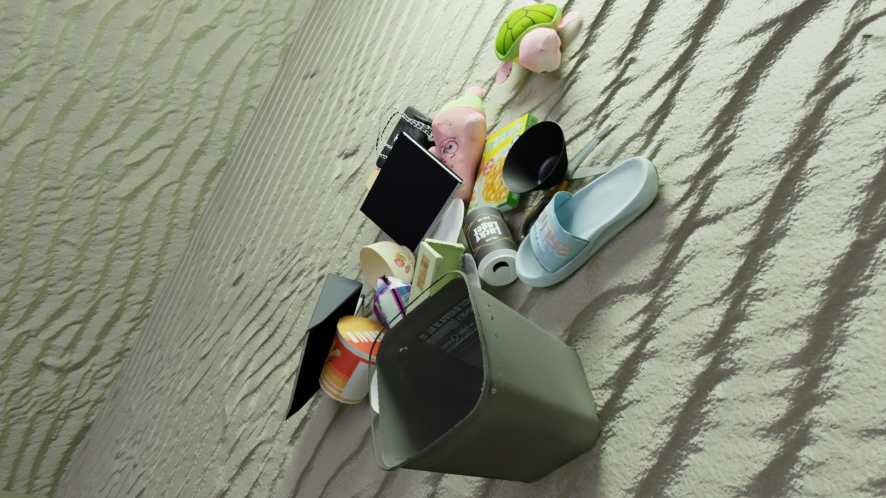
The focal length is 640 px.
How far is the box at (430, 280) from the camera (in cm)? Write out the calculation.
Edge pixels: (428, 239), (413, 315)
Actual size ≈ 12.6 cm
Size in pixels = √((428 - 413)² + (315 - 239)²) = 77 px
Depth = focal length · actual size / size in pixels = 640 · 12.6 / 77 = 104.7 cm
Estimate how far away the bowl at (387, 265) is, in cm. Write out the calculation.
Edge pixels: (359, 262), (414, 262)
Actual size ≈ 10.6 cm
Size in pixels = 414 - 359 = 55 px
Depth = focal length · actual size / size in pixels = 640 · 10.6 / 55 = 123.3 cm
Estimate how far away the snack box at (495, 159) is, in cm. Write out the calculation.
Edge pixels: (528, 113), (503, 212)
Actual size ≈ 17.8 cm
Size in pixels = √((528 - 503)² + (212 - 113)²) = 102 px
Depth = focal length · actual size / size in pixels = 640 · 17.8 / 102 = 111.7 cm
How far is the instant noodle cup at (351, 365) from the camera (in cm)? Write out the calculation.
Edge pixels: (362, 316), (340, 402)
Actual size ≈ 16.4 cm
Size in pixels = √((362 - 340)² + (402 - 316)²) = 89 px
Depth = focal length · actual size / size in pixels = 640 · 16.4 / 89 = 117.9 cm
